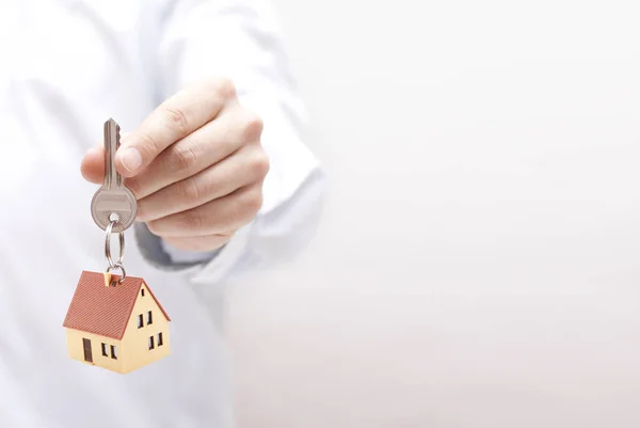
How far is it from the silver key at (113, 189) over to the metal key ring at (109, 247)? Give it in centimetres. Round it.
3
how long the metal key ring at (109, 247) is? Give it in centimetres. Round it.
3
In the real world, how long is the silver key at (113, 189)? Give it in centimetres. Round it.
6
